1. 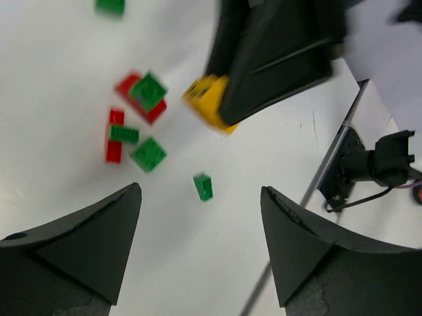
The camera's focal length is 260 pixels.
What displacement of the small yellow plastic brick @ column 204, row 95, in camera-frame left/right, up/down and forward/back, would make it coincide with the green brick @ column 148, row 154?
left: 7.3 cm, down: 3.5 cm, forward: 15.8 cm
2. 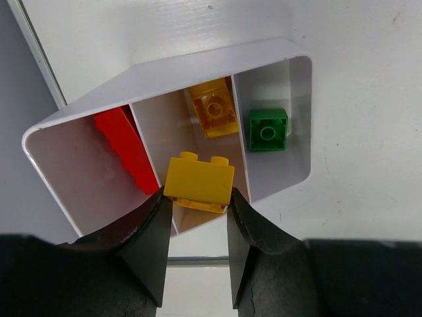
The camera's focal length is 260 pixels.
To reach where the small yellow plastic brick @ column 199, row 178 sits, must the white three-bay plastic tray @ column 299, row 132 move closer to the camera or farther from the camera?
closer
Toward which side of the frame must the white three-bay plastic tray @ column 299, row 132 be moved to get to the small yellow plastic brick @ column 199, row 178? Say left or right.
left
